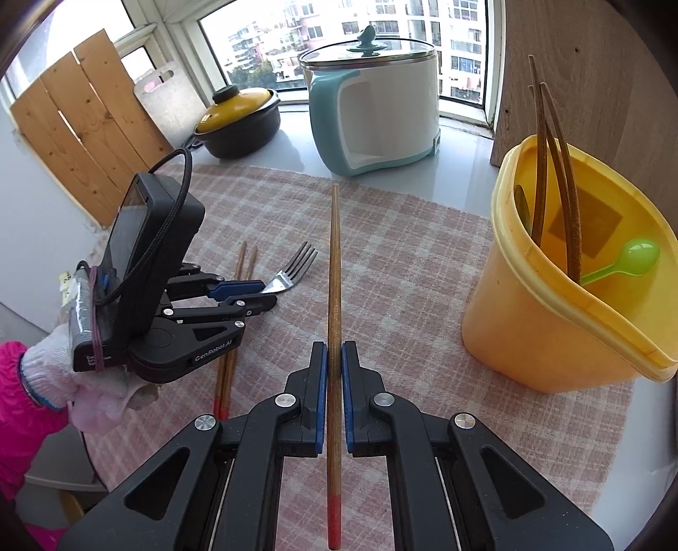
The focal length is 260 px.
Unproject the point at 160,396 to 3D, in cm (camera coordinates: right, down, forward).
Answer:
(-19.0, 12.6, 21.8)

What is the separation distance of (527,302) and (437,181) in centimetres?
24.3

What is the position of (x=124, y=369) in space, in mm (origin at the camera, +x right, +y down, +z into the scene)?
(-130, 54, 116)

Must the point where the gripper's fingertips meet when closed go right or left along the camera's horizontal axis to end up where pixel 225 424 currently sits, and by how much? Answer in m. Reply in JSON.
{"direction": "left", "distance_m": 0.037}

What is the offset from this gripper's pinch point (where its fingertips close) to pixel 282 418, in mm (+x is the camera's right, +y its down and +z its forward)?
(-17, 6, -57)

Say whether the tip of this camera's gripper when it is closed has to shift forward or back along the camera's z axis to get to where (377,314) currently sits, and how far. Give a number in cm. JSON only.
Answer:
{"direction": "forward", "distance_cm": 9.0}

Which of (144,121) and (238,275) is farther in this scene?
(144,121)

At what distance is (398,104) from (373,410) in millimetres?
279

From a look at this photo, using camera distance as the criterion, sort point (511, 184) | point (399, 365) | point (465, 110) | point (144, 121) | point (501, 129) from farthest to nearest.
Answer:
point (144, 121), point (465, 110), point (501, 129), point (399, 365), point (511, 184)

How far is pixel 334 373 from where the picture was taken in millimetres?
118

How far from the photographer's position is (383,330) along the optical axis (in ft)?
0.694

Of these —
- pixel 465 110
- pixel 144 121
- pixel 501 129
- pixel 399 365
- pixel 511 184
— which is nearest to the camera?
pixel 511 184

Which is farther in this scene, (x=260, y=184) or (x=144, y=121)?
(x=144, y=121)

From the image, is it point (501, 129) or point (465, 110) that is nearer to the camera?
point (501, 129)

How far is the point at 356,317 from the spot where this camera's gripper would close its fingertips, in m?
0.094

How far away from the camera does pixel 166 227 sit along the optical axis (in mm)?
99

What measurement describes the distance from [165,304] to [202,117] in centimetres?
39.4

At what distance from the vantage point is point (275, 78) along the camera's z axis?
0.466 metres

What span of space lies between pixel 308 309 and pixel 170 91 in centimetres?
65.0

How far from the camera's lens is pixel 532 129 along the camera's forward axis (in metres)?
0.208

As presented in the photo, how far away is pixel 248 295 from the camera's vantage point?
0.218 meters

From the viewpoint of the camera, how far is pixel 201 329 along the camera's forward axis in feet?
0.497

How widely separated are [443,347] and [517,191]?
131 millimetres

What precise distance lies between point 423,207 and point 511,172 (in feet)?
0.582

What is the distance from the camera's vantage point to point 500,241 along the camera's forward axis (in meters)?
0.083

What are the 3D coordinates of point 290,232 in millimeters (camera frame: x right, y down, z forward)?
(-49, -55, 284)

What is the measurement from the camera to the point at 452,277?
0.721 feet
